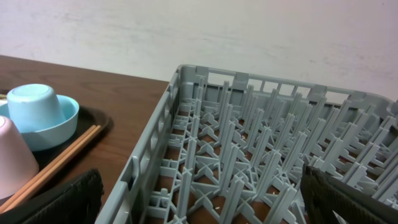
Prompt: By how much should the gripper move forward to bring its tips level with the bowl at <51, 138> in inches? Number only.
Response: 7.3

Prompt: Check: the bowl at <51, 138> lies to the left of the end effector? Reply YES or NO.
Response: YES

